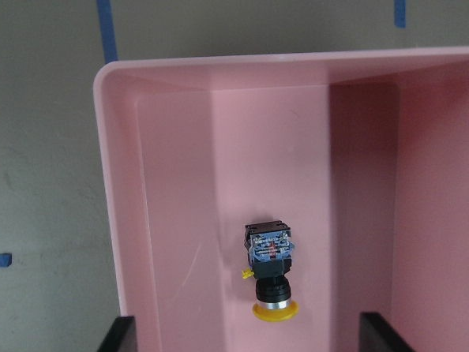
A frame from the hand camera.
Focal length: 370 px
**Question:** Distance the end effector must still advance to draw level with the pink bin near <117, 196>? I need it in cm.
**Answer:** 5.5 cm or so.

**Question:** Distance the end effector must still advance to draw level with the button near <272, 273>? I need it in cm.
**Answer:** 13.1 cm or so.

**Question:** Which way is the button near <272, 273> from the gripper, left or right?
**Answer:** Right, that's it.

**Question:** My fingers vs the pink bin near <117, 196>: how far apart, left to right? I need it in cm.
**Answer:** Just about 7.0 cm to the left.

**Question:** How far above or below the gripper's pointing line is the pink bin near <117, 196> in the wrist camera image? I need it in cm.
**Answer:** It's 4.9 cm up.

